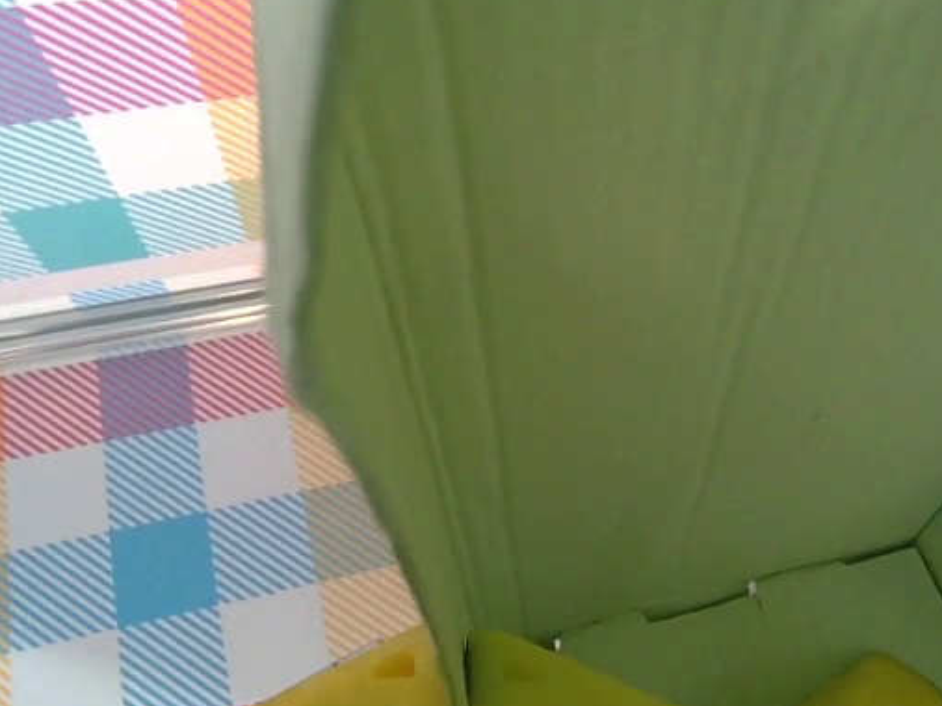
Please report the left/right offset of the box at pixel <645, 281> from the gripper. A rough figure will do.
Compared with the fingertips, the box at pixel <645, 281> sits off to the side by 0.02 meters to the right.
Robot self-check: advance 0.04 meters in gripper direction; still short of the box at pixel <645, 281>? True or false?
false
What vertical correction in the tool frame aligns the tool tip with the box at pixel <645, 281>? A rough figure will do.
From the hand camera's perspective, the box at pixel <645, 281> is offset from the gripper centerline by 0.05 meters up.
